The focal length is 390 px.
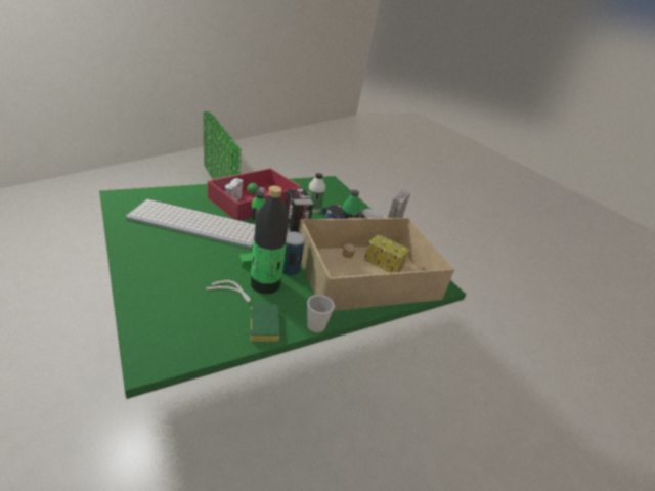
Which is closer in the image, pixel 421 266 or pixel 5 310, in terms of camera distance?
pixel 421 266

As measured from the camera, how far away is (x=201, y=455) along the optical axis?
151.1 centimetres

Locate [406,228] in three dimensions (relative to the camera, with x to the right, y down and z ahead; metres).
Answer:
(0.284, -0.060, 1.382)

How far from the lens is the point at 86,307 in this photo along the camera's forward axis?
202.4cm

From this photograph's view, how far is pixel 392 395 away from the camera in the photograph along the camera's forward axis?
1.891 m

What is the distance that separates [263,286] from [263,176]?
69.1cm

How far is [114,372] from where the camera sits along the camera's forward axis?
5.712 feet

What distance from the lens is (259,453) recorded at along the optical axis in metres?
1.555

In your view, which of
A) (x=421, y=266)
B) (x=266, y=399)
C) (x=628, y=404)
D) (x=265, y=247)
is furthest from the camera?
(x=628, y=404)

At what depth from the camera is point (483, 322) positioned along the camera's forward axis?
2460mm

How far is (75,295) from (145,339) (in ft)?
4.937

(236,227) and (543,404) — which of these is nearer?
(236,227)

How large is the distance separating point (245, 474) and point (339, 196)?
3.848 feet

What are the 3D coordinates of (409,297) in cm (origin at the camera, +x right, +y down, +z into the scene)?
(24.8, 15.5, 115.9)

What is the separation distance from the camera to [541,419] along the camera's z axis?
1919 mm

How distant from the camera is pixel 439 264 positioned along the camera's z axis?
3.975 feet

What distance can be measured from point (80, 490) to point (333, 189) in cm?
147.7
